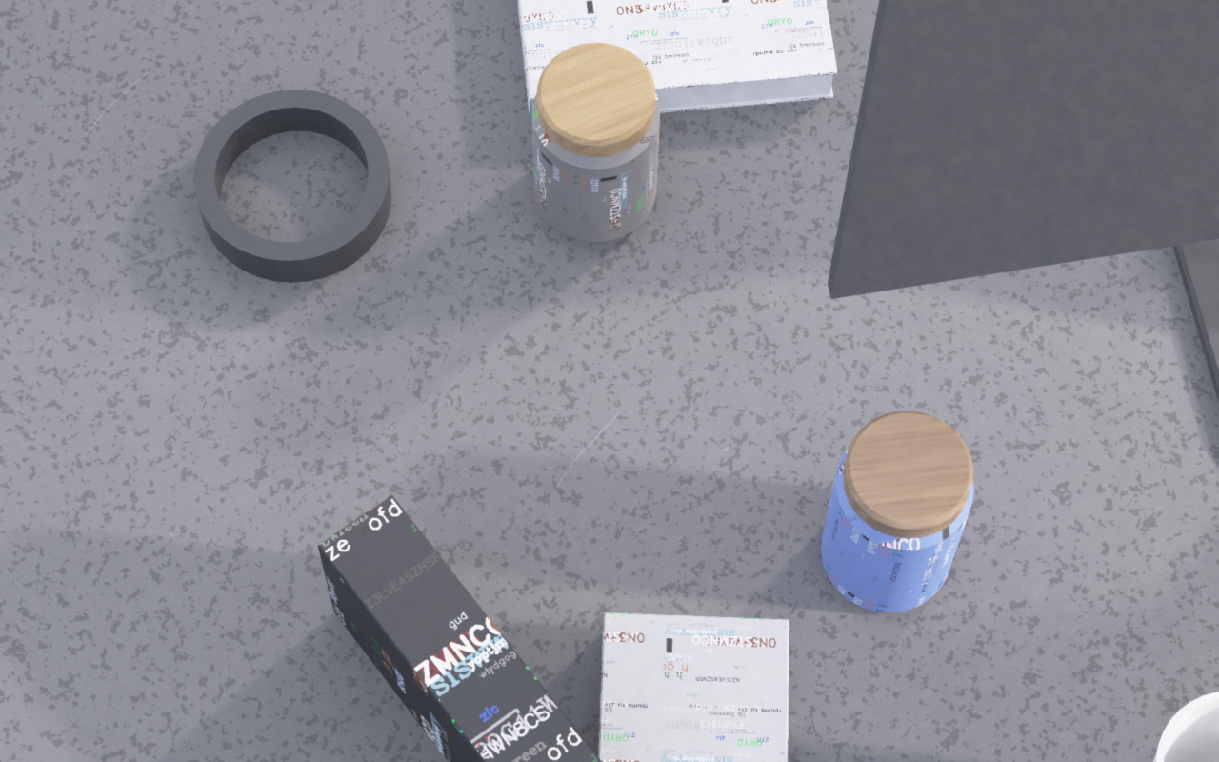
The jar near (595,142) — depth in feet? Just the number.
4.2
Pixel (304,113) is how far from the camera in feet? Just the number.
4.5
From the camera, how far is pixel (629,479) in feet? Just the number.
4.3
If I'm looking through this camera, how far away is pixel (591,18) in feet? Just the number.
4.6
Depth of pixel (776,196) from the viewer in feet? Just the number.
4.5
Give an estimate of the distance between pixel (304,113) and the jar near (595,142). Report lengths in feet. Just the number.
0.6
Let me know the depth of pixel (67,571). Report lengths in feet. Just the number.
4.2
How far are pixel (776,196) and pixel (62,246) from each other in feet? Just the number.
1.2
